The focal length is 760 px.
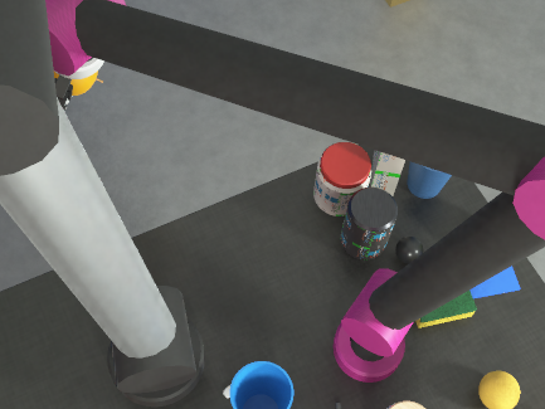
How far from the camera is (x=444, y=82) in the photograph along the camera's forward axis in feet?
7.659

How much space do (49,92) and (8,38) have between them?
0.039 m

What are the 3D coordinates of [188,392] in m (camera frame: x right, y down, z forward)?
(-0.118, 0.263, 1.067)

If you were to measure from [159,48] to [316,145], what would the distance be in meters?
1.524

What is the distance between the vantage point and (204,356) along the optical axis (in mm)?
1087

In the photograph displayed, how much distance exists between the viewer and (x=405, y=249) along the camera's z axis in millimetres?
1152

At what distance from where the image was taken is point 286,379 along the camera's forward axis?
985 mm

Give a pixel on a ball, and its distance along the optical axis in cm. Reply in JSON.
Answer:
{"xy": [499, 390], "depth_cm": 103.6}

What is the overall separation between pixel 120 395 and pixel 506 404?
21.19 inches

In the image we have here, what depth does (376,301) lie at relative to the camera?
3.023ft

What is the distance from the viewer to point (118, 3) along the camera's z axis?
0.776 metres

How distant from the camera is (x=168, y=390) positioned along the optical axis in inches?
41.13

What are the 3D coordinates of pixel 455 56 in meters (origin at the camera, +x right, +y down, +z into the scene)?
(0.580, -0.472, 2.386)

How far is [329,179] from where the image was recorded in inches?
44.77
